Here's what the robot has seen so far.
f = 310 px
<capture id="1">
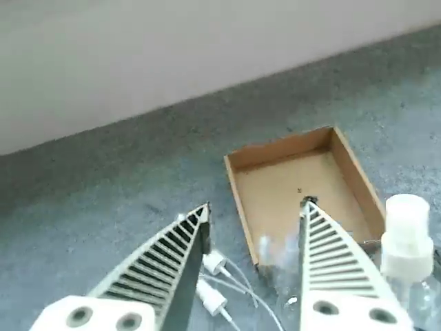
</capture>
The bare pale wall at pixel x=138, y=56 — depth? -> Looks like 45.6 cm.
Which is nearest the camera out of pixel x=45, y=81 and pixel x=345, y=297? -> Pixel x=345, y=297 is nearer.
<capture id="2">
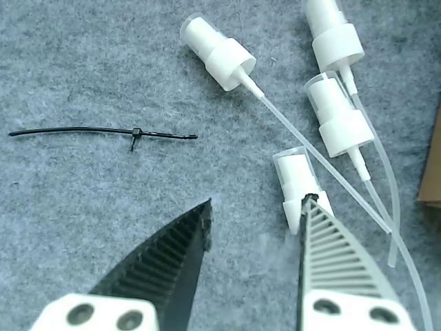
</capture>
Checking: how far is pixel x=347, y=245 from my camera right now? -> Approximately 10.0 cm.
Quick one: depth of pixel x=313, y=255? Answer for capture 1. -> About 9.6 cm.
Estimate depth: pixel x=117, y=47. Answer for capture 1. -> It's 43.8 cm away.
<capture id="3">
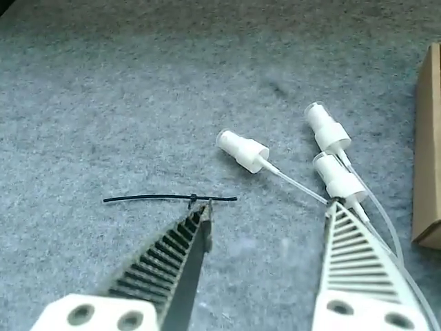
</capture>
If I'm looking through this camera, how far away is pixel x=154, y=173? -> Somewhere near 26.4 cm.
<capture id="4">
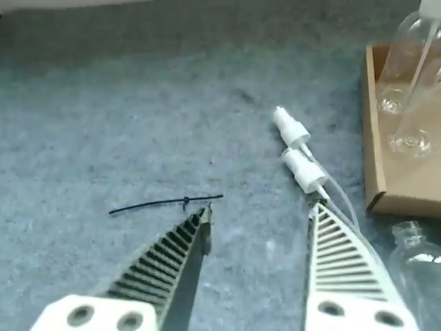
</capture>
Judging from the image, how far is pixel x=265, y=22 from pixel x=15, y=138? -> That's roughly 33.0 cm.
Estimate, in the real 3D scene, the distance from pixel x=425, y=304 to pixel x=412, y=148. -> They're about 12.8 cm apart.
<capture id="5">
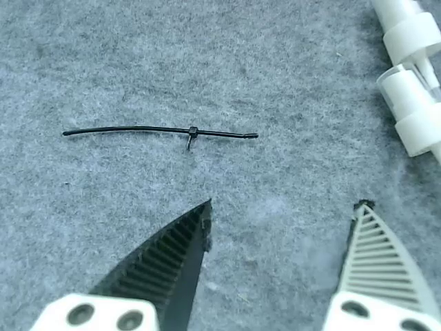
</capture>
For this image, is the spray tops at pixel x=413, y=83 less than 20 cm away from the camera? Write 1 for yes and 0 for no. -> 1
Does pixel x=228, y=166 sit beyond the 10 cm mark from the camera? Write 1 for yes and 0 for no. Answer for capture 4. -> 1
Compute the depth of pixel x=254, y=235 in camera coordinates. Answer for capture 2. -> Around 16.6 cm.
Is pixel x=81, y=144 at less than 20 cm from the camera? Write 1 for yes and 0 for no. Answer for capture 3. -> 0
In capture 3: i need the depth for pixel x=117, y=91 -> 32.4 cm.
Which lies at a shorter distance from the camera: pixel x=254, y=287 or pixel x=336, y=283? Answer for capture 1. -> That would be pixel x=336, y=283.
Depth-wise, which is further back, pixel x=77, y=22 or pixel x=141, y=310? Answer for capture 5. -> Pixel x=77, y=22, it's more distant.
